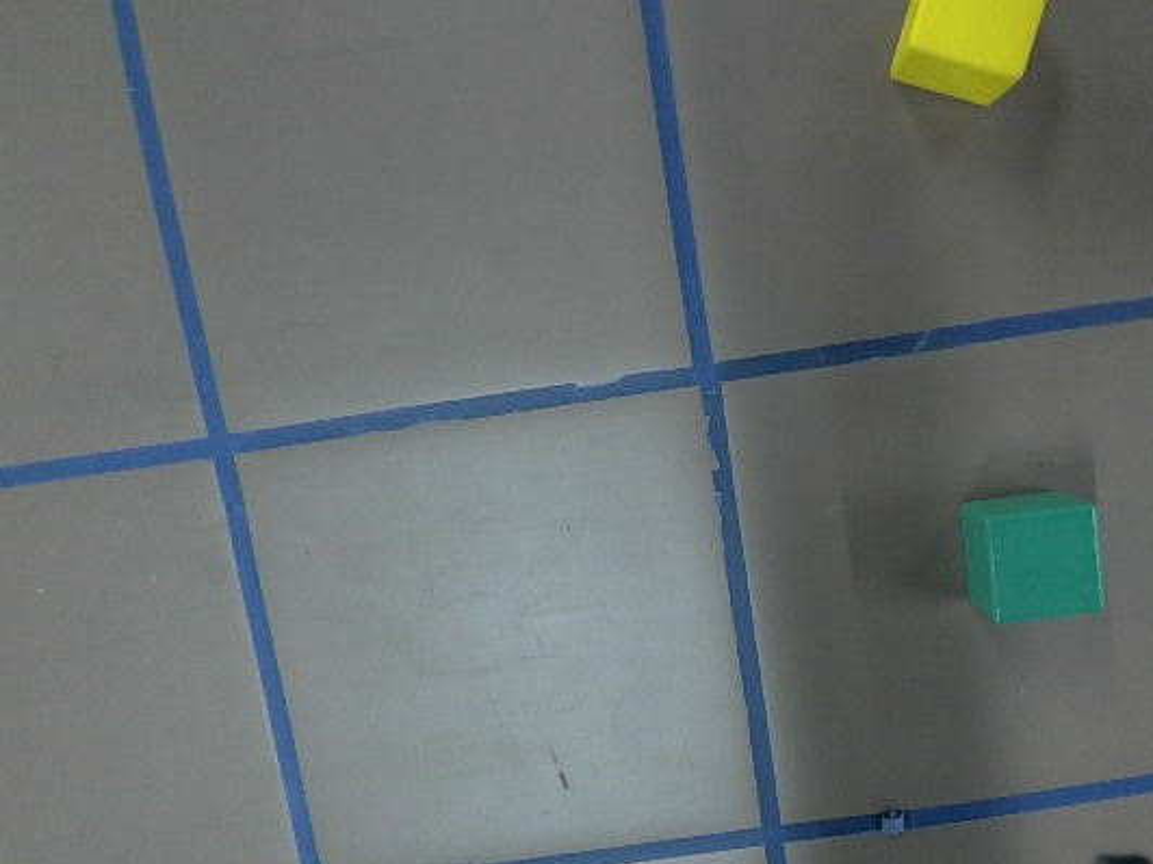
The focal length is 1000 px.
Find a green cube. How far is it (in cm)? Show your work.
Position in the image: (1032, 551)
Endpoints: (967, 564), (1099, 549)
Apparent size = √((1099 - 967)² + (564 - 549)²) = 133 px
Physical size ≈ 5.8 cm
Distance = focal length · physical size / apparent size = 1000 · 5.8 / 133 = 43.6 cm
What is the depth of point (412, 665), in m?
0.50
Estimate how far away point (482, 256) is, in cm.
47.2
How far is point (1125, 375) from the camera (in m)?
0.48
